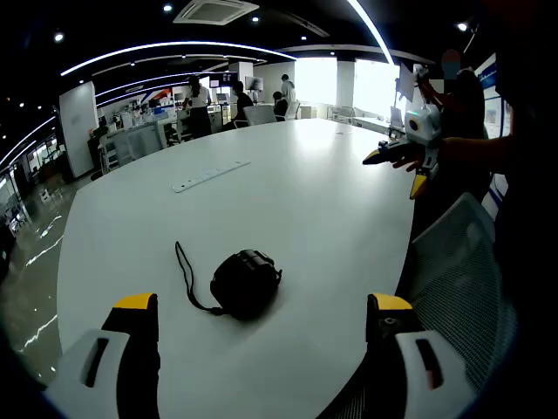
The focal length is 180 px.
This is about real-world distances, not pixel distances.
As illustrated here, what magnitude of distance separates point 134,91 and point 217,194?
6.97 meters

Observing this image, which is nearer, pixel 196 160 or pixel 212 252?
pixel 212 252

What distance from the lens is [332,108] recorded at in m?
4.62

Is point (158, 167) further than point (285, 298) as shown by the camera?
Yes

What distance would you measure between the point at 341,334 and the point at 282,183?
426mm

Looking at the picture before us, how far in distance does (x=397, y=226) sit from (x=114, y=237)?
0.70 metres

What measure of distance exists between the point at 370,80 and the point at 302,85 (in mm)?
2283

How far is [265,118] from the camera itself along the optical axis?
1.60 m

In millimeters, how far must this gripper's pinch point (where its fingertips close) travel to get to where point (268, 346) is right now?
136

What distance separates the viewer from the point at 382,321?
0.07 meters

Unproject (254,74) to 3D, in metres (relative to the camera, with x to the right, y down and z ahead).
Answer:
(-0.665, -5.375, 5.773)

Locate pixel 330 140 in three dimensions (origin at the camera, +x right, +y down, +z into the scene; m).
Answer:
(0.362, -0.424, 1.014)

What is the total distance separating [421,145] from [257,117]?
5.012ft

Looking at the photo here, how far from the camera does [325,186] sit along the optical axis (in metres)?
0.53

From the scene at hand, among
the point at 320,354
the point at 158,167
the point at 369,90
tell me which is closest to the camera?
the point at 320,354

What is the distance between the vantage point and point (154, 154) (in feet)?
2.75

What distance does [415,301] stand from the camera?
0.809 feet

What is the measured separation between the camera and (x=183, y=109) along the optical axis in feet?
8.27

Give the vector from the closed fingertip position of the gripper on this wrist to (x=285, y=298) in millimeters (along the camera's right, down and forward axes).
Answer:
(18, 70, 135)

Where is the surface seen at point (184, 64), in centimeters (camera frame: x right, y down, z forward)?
(-310.1, -525.9, 443.9)

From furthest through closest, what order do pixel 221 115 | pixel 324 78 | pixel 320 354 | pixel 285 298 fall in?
pixel 324 78 → pixel 221 115 → pixel 285 298 → pixel 320 354

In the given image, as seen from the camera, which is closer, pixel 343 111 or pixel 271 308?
pixel 271 308

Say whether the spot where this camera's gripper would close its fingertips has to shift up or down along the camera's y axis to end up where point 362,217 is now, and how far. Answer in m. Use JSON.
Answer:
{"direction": "up", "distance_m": 0.043}

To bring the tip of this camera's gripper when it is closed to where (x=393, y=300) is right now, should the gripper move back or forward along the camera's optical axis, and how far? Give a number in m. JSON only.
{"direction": "back", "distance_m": 0.034}

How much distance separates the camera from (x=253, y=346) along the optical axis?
18.9 cm

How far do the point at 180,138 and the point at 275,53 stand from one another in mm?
4674

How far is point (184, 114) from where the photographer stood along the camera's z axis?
2.50m
